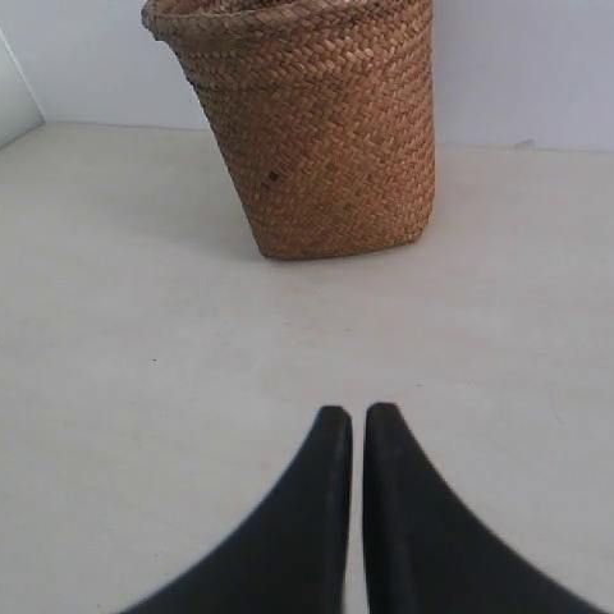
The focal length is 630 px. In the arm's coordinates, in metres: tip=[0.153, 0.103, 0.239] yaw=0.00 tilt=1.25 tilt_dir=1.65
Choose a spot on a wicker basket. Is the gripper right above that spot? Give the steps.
Wicker basket: pixel (314, 88)
Where the gripper would land: below the picture
Error right in the picture ~ -0.053 m
Error up in the picture ~ 0.391 m
Picture right, in the arm's axes = (cos(yaw), sin(yaw)) = (cos(0.00), sin(0.00)) = (1.000, 0.000)
Picture up, in the arm's axes = (-sin(yaw), cos(yaw)) = (0.000, 1.000)
Move = error right * picture right + error up * picture up = -0.053 * (1.000, 0.000) + 0.391 * (0.000, 1.000) = (-0.053, 0.391) m
Goal = tip + move = (0.153, 0.103) + (-0.053, 0.391) = (0.100, 0.494) m
Length of the move = sqrt((-0.053)**2 + 0.391**2) = 0.395 m
Lined up (within 0.02 m)? 0.395 >= 0.02, so no
